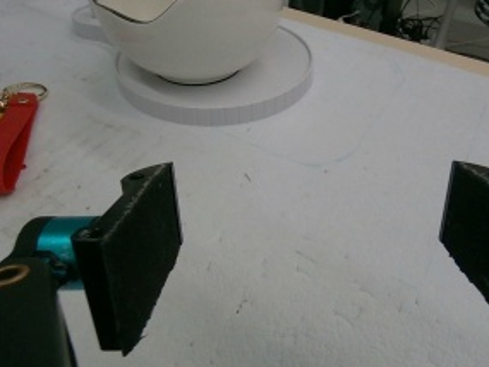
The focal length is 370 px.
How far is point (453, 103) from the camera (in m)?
0.308
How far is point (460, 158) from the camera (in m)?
0.260
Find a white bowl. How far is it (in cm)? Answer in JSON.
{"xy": [191, 40], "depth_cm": 23.7}
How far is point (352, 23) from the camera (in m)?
1.572
